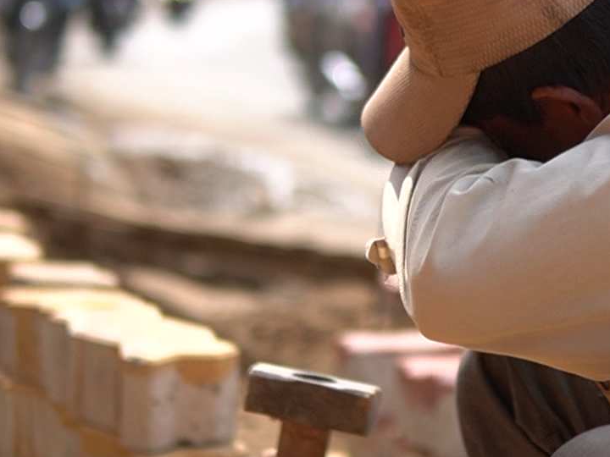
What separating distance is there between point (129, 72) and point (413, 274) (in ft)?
45.4

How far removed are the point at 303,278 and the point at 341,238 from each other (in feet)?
3.64

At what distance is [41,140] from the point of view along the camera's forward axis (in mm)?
7724

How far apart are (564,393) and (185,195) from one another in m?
5.93

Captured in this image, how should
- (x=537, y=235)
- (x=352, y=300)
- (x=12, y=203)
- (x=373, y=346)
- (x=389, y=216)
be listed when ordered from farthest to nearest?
(x=12, y=203), (x=352, y=300), (x=373, y=346), (x=389, y=216), (x=537, y=235)

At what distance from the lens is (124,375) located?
230 centimetres

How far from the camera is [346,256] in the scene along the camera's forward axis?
17.2 ft

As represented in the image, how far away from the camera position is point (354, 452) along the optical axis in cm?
318

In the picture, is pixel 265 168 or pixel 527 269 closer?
pixel 527 269

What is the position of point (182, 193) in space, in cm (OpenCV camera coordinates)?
(-60, -18, 772)

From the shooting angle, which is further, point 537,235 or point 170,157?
point 170,157

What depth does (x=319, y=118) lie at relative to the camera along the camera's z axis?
464 inches

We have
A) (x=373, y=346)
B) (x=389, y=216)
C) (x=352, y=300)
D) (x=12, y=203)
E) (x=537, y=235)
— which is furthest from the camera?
(x=12, y=203)

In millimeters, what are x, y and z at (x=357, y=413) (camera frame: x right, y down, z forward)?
(67, 232, 1945)

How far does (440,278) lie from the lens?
150 centimetres

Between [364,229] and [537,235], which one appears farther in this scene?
[364,229]

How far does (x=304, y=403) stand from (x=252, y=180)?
6007 millimetres

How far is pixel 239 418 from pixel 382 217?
215 centimetres

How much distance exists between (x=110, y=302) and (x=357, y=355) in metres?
0.59

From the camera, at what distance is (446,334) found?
1530mm

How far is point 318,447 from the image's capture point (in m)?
1.99

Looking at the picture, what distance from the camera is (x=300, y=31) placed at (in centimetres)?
1236

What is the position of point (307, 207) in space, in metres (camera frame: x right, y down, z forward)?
(0.01, -0.10, 7.58)
